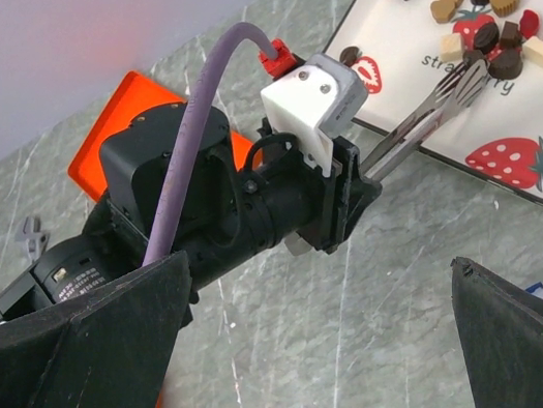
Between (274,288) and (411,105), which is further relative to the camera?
(274,288)

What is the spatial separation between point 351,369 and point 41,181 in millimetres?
643

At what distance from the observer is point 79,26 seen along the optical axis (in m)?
0.682

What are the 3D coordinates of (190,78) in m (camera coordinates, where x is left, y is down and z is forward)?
(0.119, -0.190, 0.704)

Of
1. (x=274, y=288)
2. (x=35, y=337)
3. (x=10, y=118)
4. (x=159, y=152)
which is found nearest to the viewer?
(x=35, y=337)

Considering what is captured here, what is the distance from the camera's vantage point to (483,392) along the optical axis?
10.9 cm

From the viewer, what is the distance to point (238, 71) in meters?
0.655

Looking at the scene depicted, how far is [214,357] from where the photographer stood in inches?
21.66

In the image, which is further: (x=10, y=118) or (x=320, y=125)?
(x=10, y=118)

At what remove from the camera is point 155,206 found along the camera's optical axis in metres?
0.253

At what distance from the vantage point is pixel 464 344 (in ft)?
0.413

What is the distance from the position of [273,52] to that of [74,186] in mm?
601

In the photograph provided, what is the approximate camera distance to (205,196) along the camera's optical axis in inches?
10.53

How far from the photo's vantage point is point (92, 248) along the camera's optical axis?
0.933ft

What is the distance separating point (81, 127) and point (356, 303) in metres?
0.586

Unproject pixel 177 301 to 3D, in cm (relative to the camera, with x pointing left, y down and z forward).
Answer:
(2.9, 3.1, 14.6)

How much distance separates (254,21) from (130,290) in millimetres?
622

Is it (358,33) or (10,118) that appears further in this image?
(10,118)

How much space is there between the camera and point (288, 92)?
28.8cm

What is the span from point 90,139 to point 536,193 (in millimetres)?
669

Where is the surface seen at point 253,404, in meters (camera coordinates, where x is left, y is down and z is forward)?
(0.019, 0.224, 0.507)

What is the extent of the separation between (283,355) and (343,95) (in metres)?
0.330

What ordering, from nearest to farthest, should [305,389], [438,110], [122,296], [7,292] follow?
1. [122,296]
2. [7,292]
3. [438,110]
4. [305,389]
